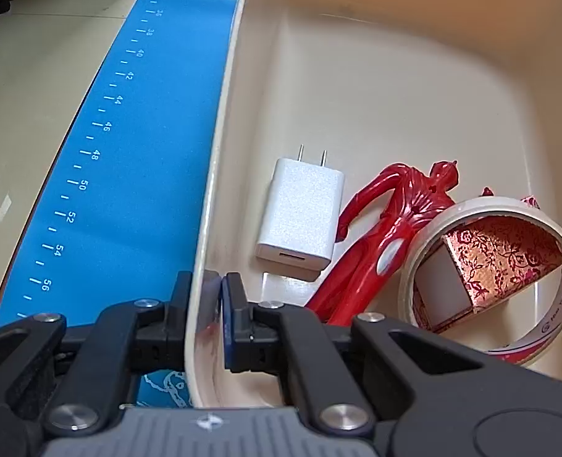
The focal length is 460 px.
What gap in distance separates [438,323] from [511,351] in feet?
0.132

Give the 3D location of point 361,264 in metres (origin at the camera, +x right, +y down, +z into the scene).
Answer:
(0.036, 0.016, 0.203)

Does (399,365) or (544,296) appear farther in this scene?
(544,296)

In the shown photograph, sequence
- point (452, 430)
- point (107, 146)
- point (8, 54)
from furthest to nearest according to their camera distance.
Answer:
point (8, 54), point (107, 146), point (452, 430)

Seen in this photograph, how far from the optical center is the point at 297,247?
8.23 inches

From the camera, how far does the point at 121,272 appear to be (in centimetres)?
21.8

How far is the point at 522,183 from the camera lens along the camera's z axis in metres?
0.265

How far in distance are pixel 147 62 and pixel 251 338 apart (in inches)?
8.82

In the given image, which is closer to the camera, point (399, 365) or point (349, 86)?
point (399, 365)

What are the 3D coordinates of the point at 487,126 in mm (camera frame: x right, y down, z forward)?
(138, -62, 278)

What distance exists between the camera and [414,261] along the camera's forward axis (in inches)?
7.51

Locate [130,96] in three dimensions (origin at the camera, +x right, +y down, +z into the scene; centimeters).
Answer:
(-8.9, -7.8, 25.6)

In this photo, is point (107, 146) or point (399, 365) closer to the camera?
point (399, 365)

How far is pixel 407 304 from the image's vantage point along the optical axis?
0.196 metres

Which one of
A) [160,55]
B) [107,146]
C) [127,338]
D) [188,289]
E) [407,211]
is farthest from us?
[160,55]

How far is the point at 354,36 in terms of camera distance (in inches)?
11.41

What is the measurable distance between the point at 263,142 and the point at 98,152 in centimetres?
9.2

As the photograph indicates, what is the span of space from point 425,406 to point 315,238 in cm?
15.0

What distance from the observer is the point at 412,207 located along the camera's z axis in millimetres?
213

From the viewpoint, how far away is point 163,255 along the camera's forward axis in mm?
224

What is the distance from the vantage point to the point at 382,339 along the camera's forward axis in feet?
0.283

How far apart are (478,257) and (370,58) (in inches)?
6.34

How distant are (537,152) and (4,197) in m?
0.757
